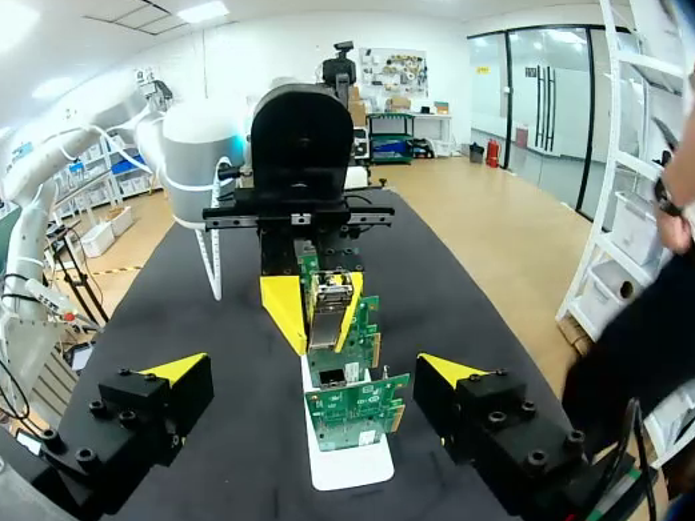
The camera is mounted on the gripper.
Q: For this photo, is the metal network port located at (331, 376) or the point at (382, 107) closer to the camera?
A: metal network port located at (331, 376)
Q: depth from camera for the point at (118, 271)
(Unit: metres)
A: 1.90
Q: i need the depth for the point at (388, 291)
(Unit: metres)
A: 0.45
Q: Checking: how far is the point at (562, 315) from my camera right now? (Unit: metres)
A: 1.24
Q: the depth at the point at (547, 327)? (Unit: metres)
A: 1.25
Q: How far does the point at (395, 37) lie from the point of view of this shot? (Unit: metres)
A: 3.41
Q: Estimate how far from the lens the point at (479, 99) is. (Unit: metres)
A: 3.97
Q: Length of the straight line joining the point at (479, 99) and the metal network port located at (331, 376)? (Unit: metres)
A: 5.33
